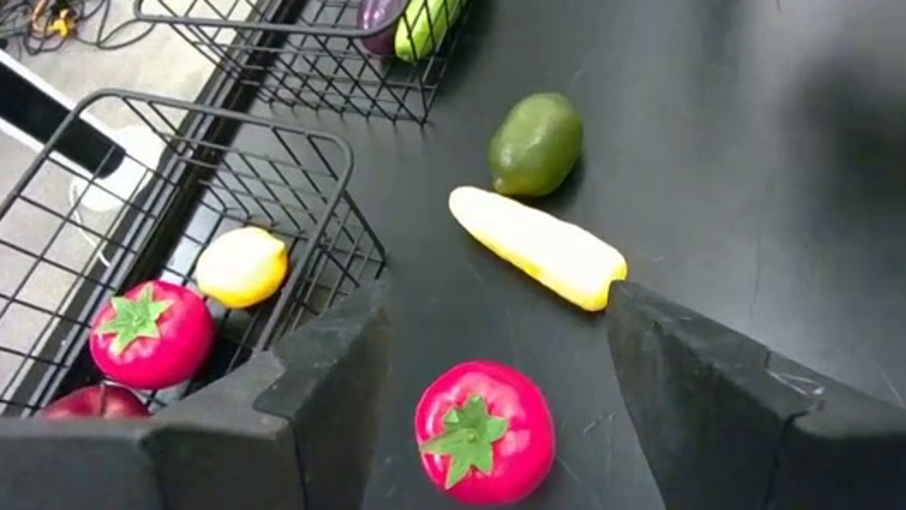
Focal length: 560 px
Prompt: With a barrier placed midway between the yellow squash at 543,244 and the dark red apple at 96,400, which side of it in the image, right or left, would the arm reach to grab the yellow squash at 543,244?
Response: right

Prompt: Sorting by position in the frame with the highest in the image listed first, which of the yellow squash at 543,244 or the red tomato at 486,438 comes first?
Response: the yellow squash

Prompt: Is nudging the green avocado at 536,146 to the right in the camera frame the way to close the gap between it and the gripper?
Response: no

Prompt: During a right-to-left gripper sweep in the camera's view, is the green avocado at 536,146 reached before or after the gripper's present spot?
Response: before

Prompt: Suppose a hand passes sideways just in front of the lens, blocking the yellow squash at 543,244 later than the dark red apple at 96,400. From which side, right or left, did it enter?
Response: left

